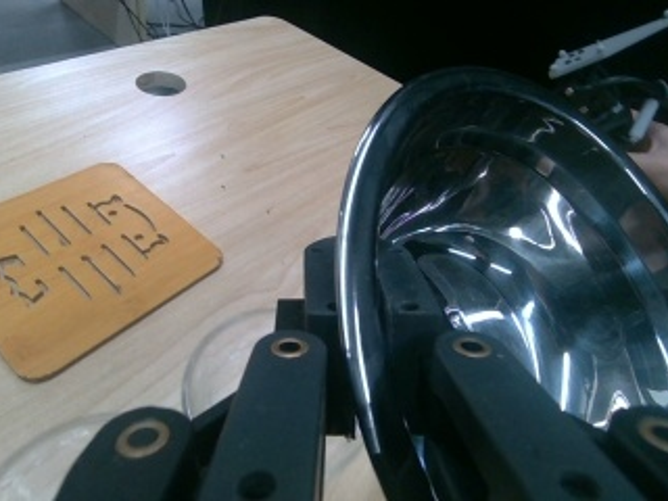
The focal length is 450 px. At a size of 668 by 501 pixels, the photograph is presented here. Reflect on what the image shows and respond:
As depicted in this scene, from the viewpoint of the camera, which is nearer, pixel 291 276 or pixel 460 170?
pixel 460 170

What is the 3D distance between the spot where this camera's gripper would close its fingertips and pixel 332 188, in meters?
0.29

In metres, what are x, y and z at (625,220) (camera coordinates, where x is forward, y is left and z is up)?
(0.186, -0.115, 0.012)

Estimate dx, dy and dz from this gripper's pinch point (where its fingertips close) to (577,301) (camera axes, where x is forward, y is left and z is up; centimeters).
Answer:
(7.5, -9.4, -1.4)

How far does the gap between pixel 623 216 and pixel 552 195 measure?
2.7 cm

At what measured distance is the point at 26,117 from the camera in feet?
1.21

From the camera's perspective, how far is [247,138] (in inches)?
16.47

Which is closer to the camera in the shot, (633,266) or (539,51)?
(633,266)

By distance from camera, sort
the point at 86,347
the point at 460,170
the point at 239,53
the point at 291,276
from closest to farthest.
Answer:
the point at 460,170, the point at 86,347, the point at 291,276, the point at 239,53

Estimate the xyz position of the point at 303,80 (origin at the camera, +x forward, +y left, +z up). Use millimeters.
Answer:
(517, 36, 196)

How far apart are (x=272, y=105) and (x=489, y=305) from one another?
356mm

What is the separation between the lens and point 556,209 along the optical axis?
19.1 centimetres

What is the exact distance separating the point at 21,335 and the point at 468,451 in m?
0.26

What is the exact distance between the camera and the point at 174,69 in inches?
18.61

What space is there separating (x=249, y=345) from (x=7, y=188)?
216mm

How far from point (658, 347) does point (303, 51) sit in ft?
1.69

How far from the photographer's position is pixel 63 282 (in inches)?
10.60

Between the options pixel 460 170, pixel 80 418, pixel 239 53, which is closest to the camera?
pixel 460 170

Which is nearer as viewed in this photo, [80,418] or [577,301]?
[577,301]

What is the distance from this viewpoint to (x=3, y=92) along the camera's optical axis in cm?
38.3

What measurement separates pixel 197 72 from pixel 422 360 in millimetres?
484

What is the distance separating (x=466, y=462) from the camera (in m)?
0.07

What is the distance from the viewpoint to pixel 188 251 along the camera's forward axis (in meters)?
0.31

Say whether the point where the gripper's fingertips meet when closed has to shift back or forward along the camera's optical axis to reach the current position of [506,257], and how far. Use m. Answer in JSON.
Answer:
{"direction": "forward", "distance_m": 0.078}

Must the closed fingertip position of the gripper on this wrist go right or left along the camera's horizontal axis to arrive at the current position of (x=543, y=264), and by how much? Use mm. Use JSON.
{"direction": "right", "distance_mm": 82}

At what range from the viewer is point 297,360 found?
70mm

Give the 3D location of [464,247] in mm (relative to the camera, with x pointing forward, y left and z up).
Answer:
(188, -53, 1)
